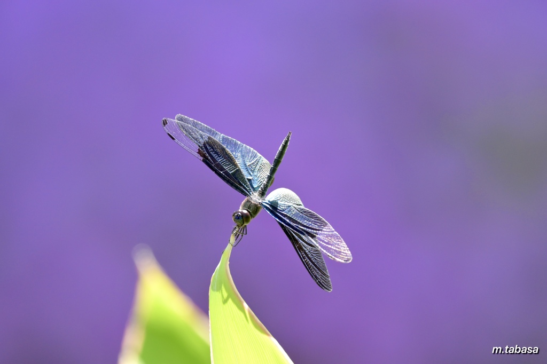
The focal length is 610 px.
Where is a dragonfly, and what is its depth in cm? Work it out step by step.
Pixel: (255, 191)
Endpoints: (177, 116), (349, 262)
Apparent size = sqrt((349 - 177)^2 + (262 - 116)^2) = 226 px
Real size: about 6.3 cm
Distance from the camera = focal length * real size / apparent size = 610 * 6.3 / 226 = 17.0 cm
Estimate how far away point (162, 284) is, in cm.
15.2
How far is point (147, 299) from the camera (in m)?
0.15
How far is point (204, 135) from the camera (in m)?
0.18
